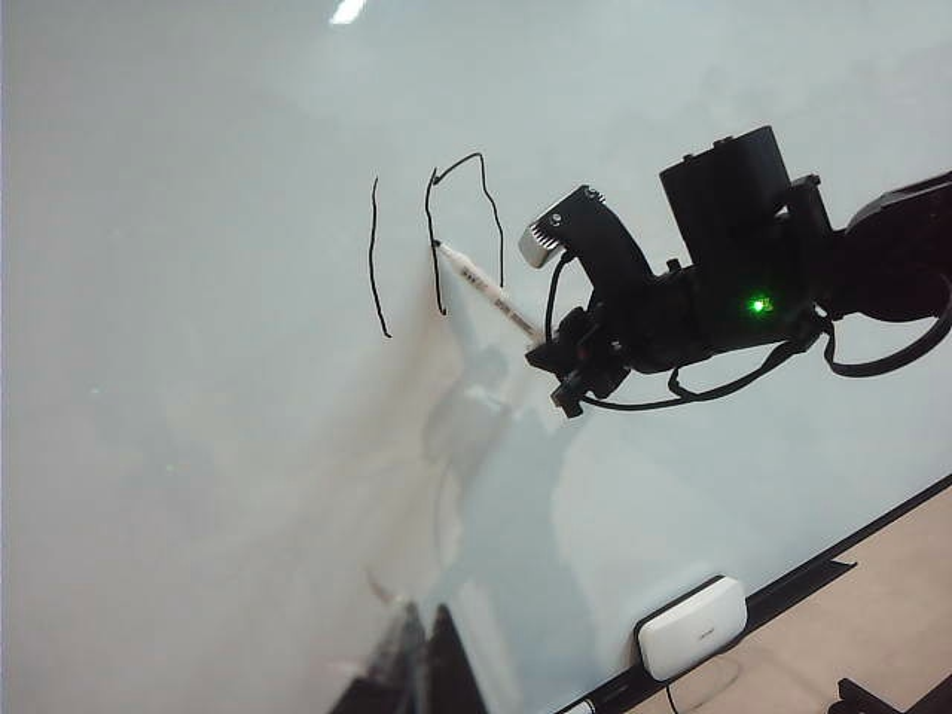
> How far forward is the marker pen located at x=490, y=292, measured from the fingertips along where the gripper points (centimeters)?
42.1 centimeters
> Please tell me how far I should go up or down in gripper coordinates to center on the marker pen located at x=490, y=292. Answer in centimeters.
13.0 centimeters down
